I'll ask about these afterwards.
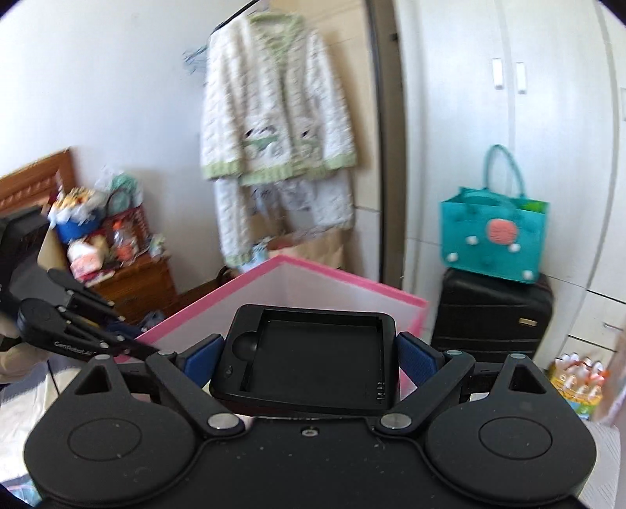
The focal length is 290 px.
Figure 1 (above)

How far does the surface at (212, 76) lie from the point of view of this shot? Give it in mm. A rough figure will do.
Around 758 millimeters

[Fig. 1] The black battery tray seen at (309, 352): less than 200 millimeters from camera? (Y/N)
Y

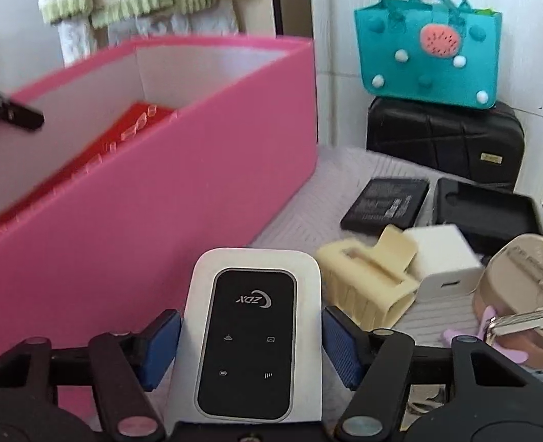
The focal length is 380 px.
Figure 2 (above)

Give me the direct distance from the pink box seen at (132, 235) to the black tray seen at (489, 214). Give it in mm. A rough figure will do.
Around 241 millimeters

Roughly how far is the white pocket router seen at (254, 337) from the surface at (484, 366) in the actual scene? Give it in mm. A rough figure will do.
Around 77 millimeters

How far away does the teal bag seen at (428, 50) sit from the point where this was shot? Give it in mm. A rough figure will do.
Around 652 millimeters

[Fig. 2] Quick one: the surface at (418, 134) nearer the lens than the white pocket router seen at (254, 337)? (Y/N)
N

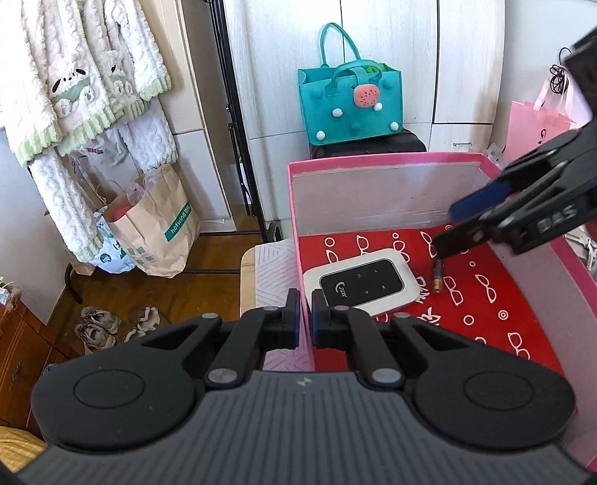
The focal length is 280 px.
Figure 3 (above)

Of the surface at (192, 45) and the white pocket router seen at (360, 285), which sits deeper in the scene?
The surface at (192, 45)

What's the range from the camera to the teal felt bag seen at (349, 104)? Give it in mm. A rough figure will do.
Around 706 millimeters

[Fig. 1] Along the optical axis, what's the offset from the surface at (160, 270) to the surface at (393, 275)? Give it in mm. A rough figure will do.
Around 182 millimeters

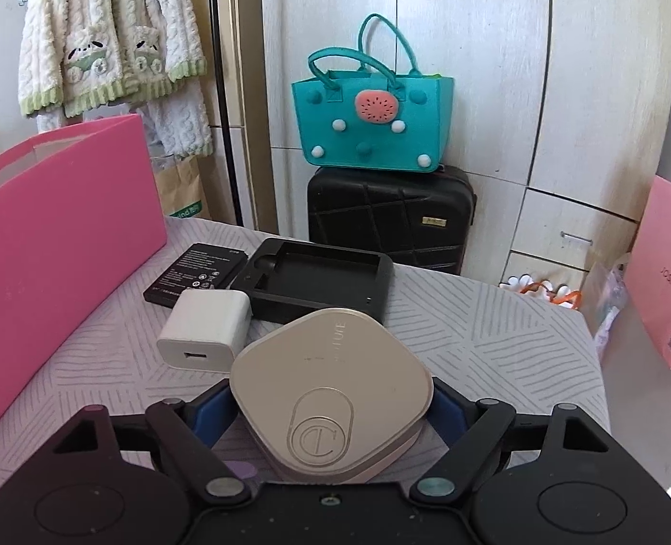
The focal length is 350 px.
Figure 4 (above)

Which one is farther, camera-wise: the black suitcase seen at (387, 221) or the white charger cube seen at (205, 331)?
The black suitcase

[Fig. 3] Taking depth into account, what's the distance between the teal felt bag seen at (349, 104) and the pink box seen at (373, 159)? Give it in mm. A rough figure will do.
Around 551 millimeters

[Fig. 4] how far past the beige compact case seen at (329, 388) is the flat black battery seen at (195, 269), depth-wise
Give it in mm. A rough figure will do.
Around 114 millimeters

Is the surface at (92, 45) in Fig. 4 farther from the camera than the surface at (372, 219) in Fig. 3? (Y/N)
Y

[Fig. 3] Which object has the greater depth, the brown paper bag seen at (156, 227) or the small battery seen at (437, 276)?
The brown paper bag

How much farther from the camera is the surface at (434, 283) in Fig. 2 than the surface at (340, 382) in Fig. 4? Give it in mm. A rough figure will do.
82 millimeters

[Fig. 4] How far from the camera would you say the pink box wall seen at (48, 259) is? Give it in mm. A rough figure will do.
Around 164 millimeters

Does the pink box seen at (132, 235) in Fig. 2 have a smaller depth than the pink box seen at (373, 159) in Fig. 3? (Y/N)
Y

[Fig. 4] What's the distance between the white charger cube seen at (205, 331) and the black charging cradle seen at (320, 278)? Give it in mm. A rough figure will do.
Around 80 millimeters

